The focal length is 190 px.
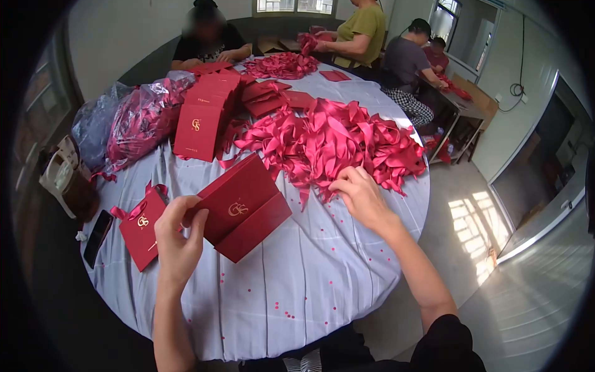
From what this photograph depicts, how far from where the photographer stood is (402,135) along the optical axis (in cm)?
46.9

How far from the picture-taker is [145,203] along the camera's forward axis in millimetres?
336

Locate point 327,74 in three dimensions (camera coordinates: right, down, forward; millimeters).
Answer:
(139, -544, 822)

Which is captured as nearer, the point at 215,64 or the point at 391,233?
the point at 391,233

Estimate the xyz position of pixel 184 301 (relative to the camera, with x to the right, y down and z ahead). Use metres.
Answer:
(-0.205, 0.204, 0.257)

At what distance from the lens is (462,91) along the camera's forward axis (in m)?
1.261

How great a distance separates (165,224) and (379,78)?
1714 mm

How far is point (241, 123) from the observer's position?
20.77 inches

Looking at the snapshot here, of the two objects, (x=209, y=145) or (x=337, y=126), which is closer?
(x=337, y=126)

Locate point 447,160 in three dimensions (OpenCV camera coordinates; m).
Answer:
(1.495, -0.268, 1.498)

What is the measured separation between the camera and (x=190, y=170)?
1.424 ft

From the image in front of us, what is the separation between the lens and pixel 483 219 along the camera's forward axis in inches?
49.39

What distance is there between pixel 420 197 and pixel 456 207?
4.977 ft

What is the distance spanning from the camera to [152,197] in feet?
1.143

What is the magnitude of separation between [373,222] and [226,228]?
23.5cm

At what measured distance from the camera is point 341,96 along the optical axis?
69.0 cm

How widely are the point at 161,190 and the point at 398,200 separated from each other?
0.576m

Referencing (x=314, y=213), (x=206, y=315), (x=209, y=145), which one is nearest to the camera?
(x=206, y=315)

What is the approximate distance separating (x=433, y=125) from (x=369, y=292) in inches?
89.81

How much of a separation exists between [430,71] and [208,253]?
1657mm

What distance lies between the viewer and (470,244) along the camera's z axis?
1135 mm

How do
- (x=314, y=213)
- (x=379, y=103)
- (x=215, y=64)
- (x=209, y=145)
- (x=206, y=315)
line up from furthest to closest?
(x=379, y=103) → (x=215, y=64) → (x=209, y=145) → (x=314, y=213) → (x=206, y=315)

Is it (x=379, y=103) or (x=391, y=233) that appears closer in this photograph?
(x=391, y=233)
